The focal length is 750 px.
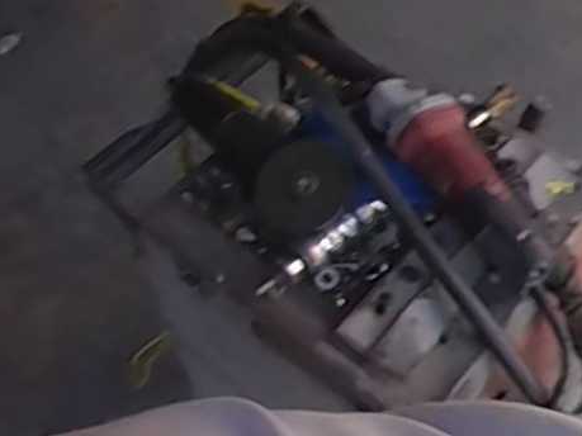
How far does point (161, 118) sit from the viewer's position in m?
0.868

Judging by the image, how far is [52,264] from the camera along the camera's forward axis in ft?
6.196

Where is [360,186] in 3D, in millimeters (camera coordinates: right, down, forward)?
(67, -30, 726)

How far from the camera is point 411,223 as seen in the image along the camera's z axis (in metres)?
0.755

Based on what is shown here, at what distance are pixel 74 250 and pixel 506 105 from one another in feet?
4.236

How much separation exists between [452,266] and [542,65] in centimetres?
162.1

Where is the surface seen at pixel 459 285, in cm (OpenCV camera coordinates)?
(17.0, 6.9, 75.8)

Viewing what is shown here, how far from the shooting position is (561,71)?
7.050 ft

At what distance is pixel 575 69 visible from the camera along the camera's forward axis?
2.134 m

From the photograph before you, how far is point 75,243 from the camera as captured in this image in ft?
6.181

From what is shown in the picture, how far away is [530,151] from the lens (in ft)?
2.763

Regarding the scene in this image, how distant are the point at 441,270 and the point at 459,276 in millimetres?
20

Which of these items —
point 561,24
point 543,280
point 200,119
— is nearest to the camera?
point 543,280

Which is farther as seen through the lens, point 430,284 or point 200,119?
point 200,119

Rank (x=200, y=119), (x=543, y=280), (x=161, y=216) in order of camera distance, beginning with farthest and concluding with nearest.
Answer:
(x=200, y=119)
(x=161, y=216)
(x=543, y=280)

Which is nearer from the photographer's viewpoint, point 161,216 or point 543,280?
point 543,280

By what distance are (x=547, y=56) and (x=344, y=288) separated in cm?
167.7

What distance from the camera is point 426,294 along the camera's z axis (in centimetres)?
73.4

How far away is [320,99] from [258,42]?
0.418 ft

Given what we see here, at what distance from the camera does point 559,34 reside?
219.1 cm

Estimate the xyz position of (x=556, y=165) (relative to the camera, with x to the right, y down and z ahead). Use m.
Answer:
(0.297, -0.059, 0.841)

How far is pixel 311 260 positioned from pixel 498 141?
27.7 centimetres
